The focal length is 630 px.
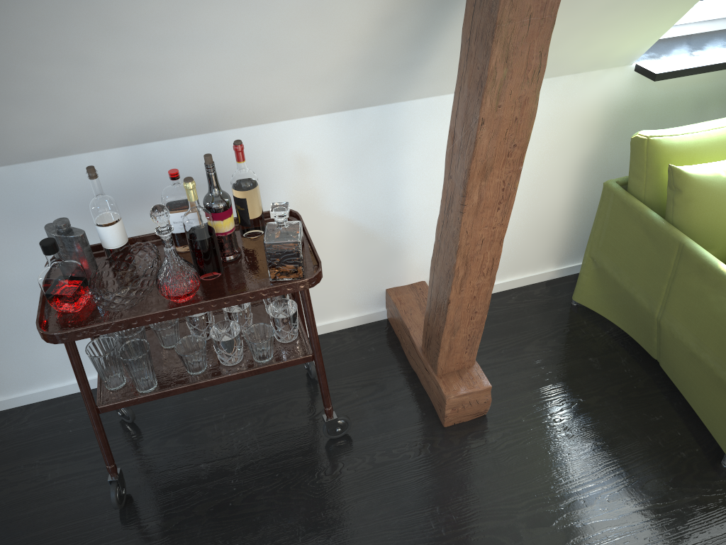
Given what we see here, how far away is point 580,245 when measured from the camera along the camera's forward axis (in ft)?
9.16

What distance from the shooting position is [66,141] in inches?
71.4

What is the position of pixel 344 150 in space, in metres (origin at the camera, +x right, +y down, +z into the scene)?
(-0.06, -0.42, 2.17)

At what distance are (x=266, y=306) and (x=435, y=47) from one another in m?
0.97

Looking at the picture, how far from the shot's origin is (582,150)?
248 centimetres

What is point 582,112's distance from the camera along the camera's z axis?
238cm

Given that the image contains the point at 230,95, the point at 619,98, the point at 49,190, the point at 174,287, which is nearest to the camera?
the point at 174,287

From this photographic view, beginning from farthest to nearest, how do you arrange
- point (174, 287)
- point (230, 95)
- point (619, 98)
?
1. point (619, 98)
2. point (230, 95)
3. point (174, 287)

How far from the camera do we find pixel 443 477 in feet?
6.75

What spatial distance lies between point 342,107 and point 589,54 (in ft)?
2.84

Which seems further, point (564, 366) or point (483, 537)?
point (564, 366)

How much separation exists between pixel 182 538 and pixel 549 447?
1222mm

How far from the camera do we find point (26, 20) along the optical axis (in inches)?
51.1

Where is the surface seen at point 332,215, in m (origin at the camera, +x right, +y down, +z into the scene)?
(-0.11, -0.21, 2.31)

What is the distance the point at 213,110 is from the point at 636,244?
152 centimetres

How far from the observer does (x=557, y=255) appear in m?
2.79

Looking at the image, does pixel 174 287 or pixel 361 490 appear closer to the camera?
pixel 174 287

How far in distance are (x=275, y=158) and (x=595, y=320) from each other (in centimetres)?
148

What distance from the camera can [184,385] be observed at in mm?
1867

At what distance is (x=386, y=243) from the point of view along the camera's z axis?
2.46 m

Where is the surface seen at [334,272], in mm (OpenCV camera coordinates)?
(-113, 1, 2466)

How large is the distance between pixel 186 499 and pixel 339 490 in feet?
1.62

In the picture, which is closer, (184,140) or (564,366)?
(184,140)
